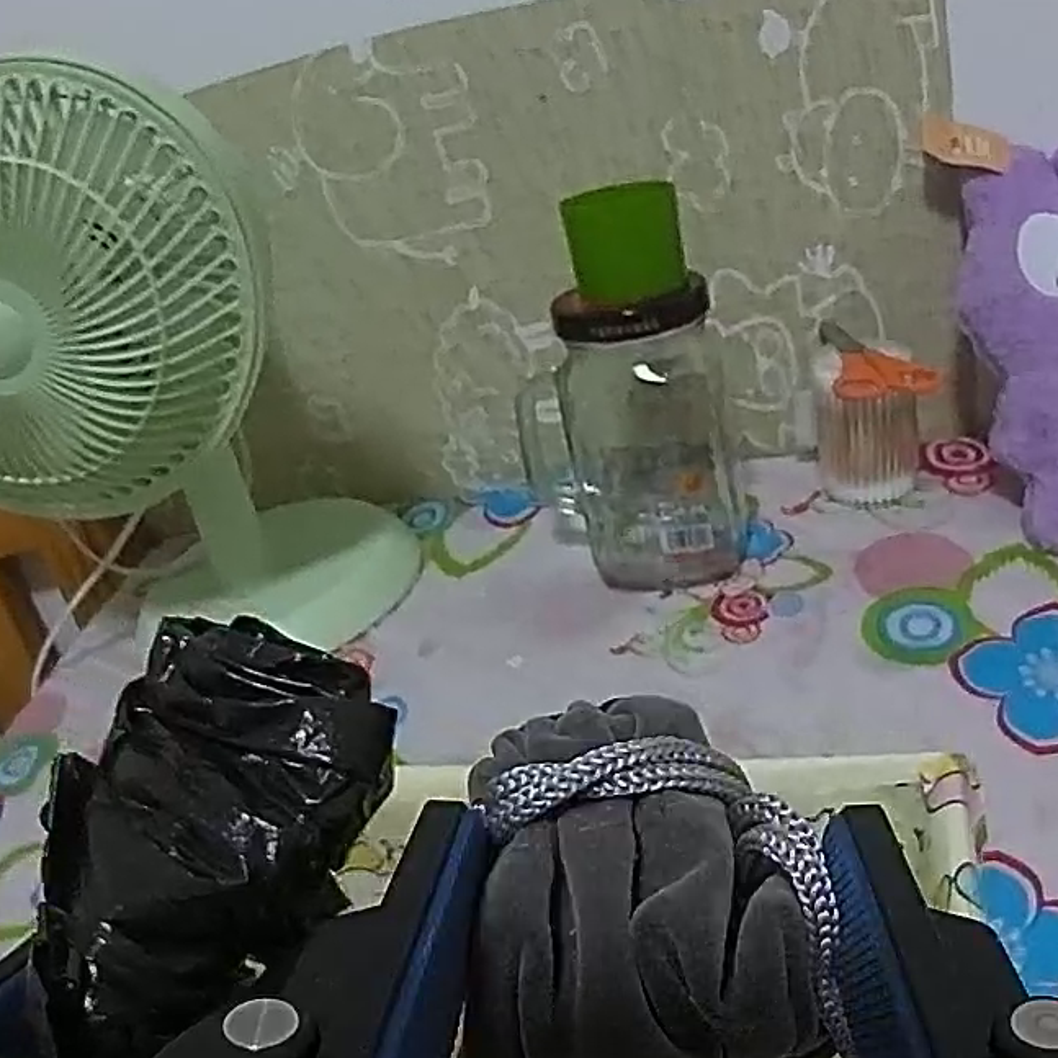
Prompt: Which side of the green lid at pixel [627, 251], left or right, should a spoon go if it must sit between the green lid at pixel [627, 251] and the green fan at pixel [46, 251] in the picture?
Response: left

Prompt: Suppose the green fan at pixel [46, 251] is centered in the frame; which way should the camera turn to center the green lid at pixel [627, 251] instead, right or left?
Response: right

